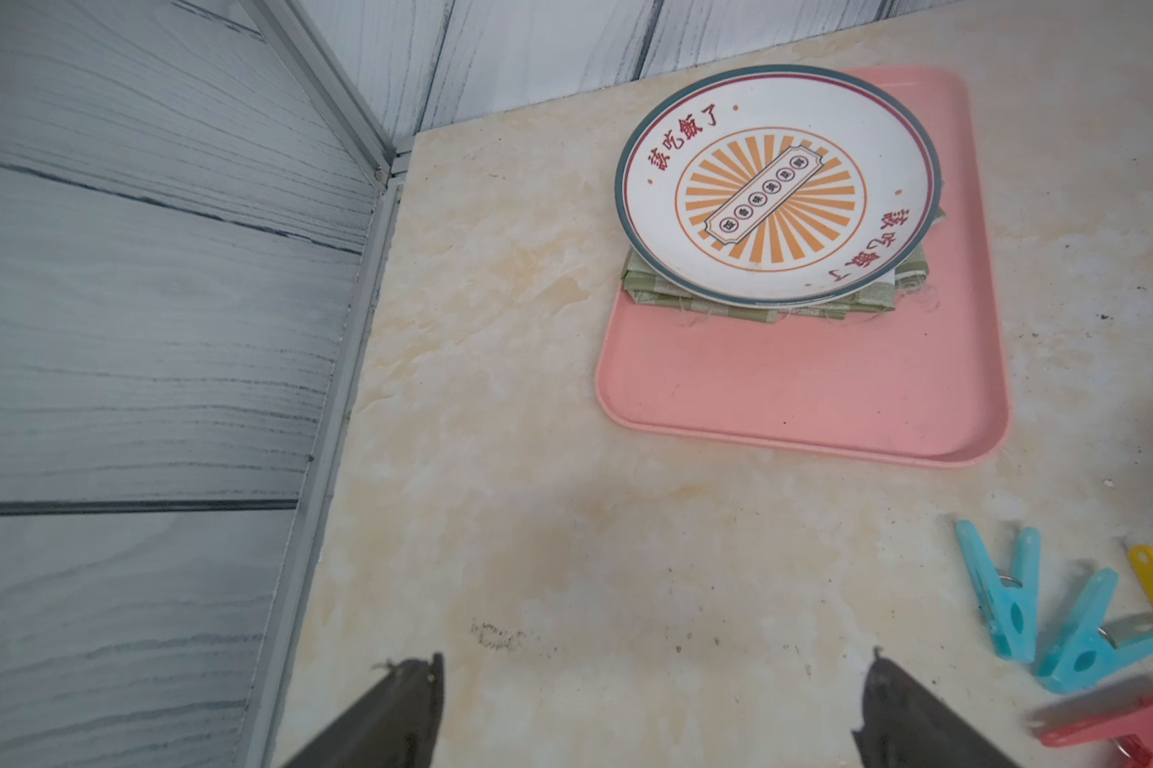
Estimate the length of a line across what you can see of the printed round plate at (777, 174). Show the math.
Real size ~ 19.2 cm
Opposite edges: (615, 186), (939, 186)
Apparent size = 939 - 615 = 324 px
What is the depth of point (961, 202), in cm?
28.2
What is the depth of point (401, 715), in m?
0.083
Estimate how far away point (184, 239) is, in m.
0.295
